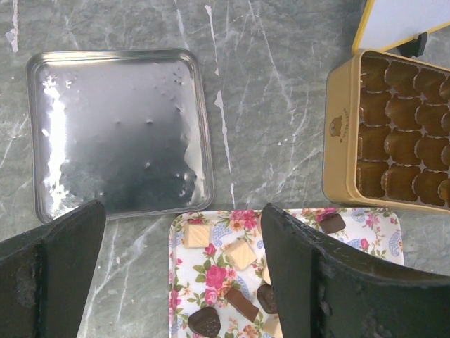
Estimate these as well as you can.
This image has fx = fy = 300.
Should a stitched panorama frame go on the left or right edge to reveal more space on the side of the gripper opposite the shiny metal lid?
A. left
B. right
B
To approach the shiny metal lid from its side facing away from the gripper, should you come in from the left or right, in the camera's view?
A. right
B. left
B
